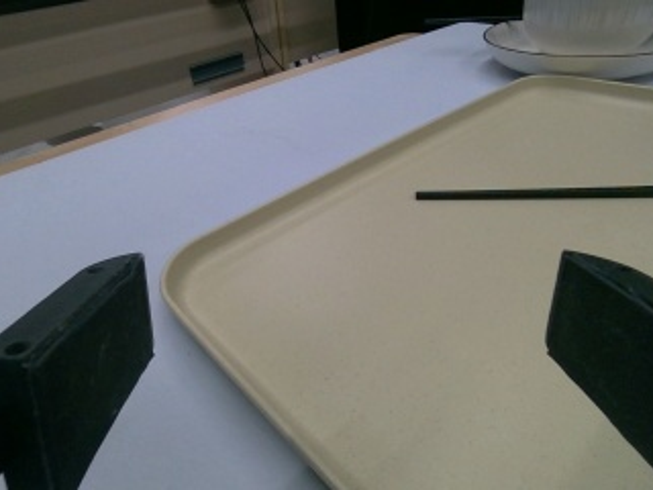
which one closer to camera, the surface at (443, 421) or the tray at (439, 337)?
the surface at (443, 421)
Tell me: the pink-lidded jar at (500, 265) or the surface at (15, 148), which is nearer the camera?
I can't tell, because I don't see any pink-lidded jar.
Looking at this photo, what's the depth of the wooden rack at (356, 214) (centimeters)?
There isn't a wooden rack in this view.
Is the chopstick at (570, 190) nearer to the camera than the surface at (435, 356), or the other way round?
the surface at (435, 356)
